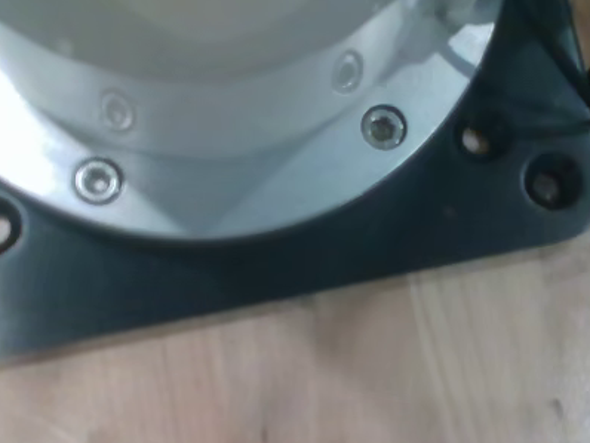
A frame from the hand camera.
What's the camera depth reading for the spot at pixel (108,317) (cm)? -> Its depth is about 17.6 cm.
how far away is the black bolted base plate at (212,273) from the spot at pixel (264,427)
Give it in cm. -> Best guess: 3.7 cm.
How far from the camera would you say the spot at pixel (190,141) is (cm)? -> It's roughly 12.1 cm from the lens.
